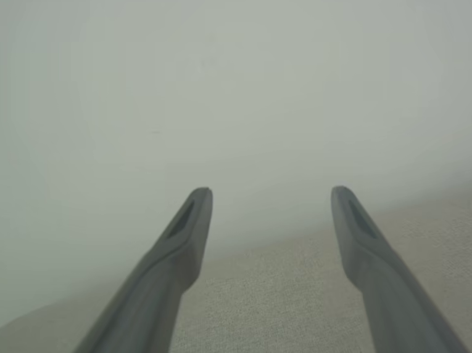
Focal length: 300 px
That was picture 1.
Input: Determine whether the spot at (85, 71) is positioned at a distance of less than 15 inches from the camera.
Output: No
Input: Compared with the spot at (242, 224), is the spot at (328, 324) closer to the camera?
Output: Yes
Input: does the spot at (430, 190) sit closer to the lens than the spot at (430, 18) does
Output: No
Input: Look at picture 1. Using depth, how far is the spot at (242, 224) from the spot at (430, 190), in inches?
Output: 16.2 inches
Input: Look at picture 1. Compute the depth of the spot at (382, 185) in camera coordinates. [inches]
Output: 23.0 inches
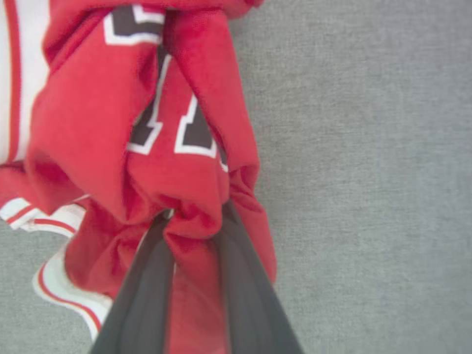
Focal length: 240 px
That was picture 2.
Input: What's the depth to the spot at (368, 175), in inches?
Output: 5.9 inches
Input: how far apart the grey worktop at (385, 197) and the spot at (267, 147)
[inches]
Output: 3.0 inches
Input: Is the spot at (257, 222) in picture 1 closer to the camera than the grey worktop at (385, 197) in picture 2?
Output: No
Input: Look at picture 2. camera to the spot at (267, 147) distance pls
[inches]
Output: 5.7 inches
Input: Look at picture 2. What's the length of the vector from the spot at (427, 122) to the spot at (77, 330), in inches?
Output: 10.3 inches
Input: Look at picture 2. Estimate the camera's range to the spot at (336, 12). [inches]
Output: 5.6 inches
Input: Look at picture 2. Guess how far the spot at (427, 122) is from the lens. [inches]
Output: 5.9 inches
